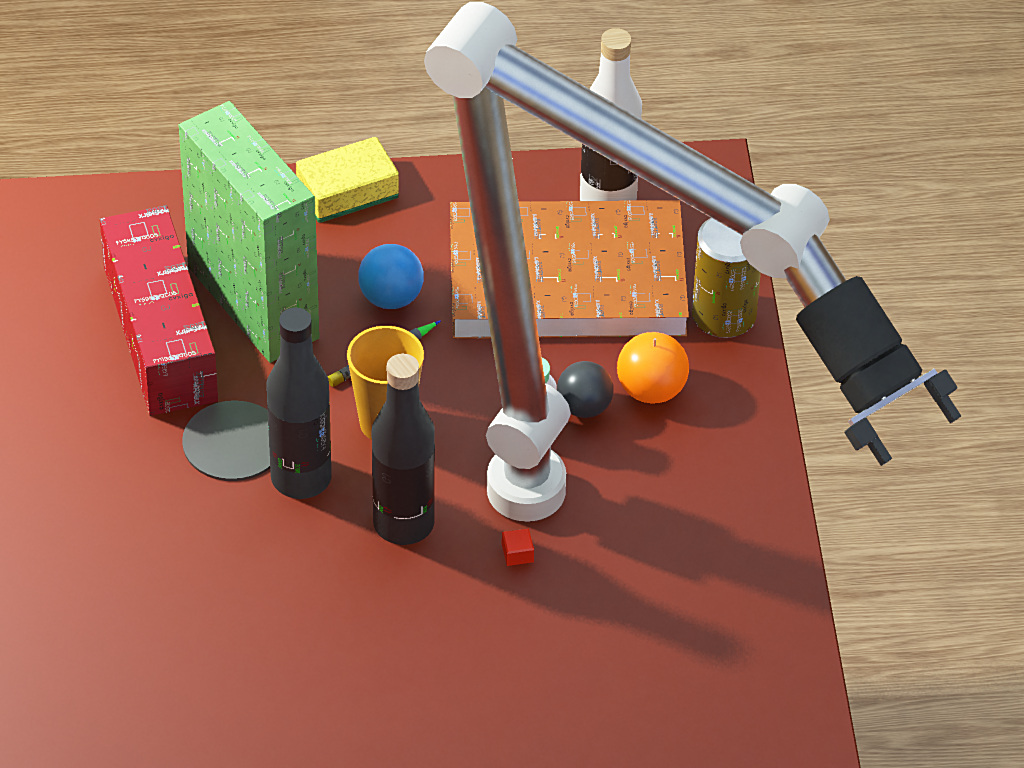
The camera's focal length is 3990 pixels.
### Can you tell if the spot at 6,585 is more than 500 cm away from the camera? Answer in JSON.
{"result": false}

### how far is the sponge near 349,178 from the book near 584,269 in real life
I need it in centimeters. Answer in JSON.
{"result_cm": 27}

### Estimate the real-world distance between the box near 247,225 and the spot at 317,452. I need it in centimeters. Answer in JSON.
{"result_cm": 24}

